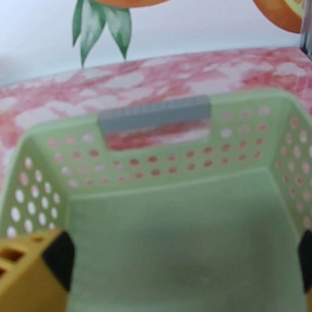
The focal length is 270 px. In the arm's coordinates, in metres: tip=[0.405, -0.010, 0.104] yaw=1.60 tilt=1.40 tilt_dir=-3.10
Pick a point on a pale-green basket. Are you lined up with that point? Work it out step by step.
Pale-green basket: at (249, 97)
Spot straight below the gripper: (196, 304)
Gap right in the image ≈ 0.042 m
Gap up in the image ≈ 0.116 m
Image right, in the arm's axes = (cos(yaw), sin(yaw)) = (cos(1.60), sin(1.60)) = (-0.029, 1.000)
Image up, in the arm's axes = (-sin(yaw), cos(yaw)) = (-1.000, -0.029)
Move = gap right × image right + gap up × image up = 0.042 × (-0.029, 1.000) + 0.116 × (-1.000, -0.029) = (-0.117, 0.039) m
Goal = tip + move = (0.405, -0.010) + (-0.117, 0.039) = (0.288, 0.029) m
Distance to move = √((-0.117)² + 0.039²) = 0.123 m
Lined up (within 0.02 m)? 0.123 ≥ 0.02, so no
